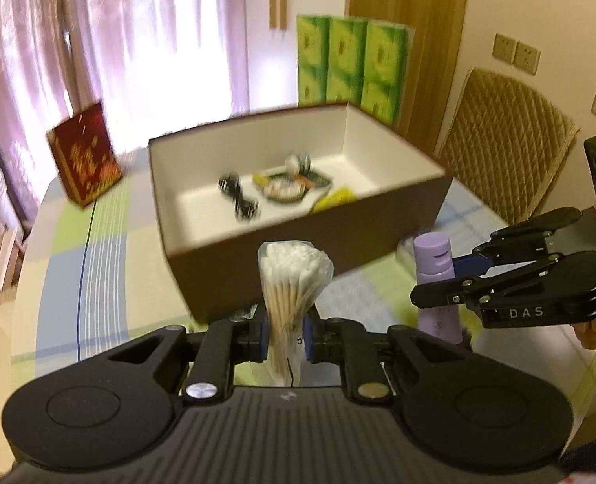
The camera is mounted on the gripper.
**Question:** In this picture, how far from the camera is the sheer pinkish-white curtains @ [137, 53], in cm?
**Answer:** 92 cm

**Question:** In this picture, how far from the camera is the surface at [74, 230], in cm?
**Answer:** 38 cm

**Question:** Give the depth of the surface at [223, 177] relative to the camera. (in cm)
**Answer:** 45 cm

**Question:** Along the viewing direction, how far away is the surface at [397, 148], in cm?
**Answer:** 41 cm

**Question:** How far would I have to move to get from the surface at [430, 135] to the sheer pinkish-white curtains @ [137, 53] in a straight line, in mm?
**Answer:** 1237 mm

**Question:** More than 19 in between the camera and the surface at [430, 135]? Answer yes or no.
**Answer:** Yes

